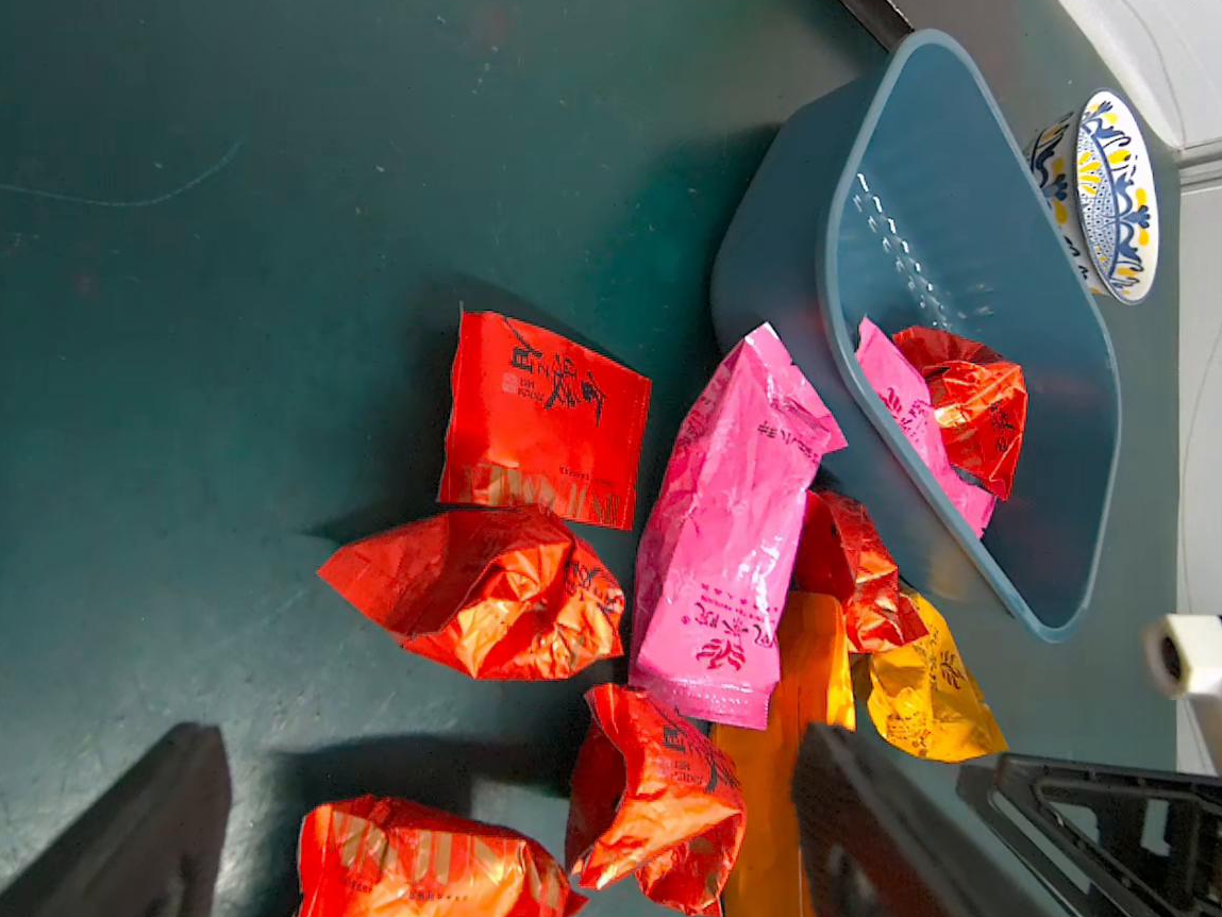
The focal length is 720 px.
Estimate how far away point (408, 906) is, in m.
0.177
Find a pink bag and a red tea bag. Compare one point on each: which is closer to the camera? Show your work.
Pink bag: at (755, 435), depth: about 23.8 cm
Red tea bag: at (494, 595), depth: about 17.8 cm
Compare the depths: 17.8 < 23.8
Closer: red tea bag
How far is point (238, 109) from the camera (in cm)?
19.9
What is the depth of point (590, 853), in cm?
21.0
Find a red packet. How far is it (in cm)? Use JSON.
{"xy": [550, 409], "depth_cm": 22.7}
